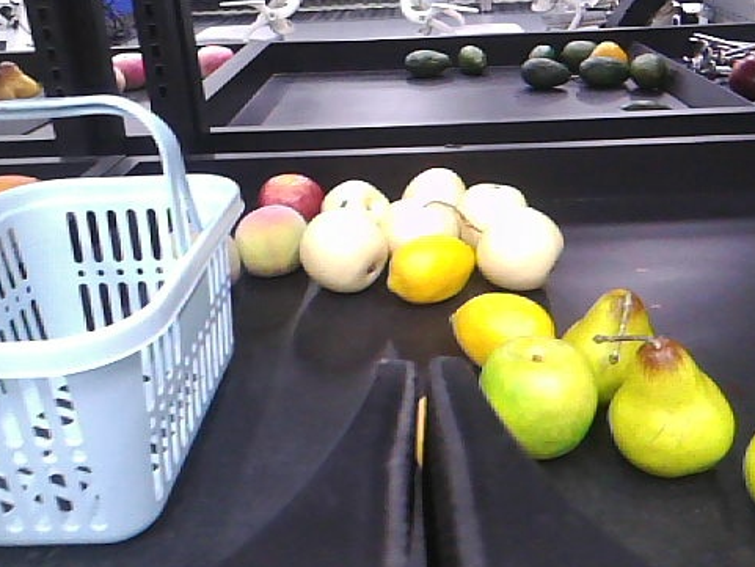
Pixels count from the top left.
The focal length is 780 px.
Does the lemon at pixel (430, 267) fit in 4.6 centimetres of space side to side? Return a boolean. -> False
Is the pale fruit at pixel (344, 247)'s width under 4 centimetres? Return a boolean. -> False
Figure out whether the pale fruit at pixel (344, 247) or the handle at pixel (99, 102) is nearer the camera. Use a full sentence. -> The handle at pixel (99, 102) and the pale fruit at pixel (344, 247) differ in depth, and the closer of them is the handle.
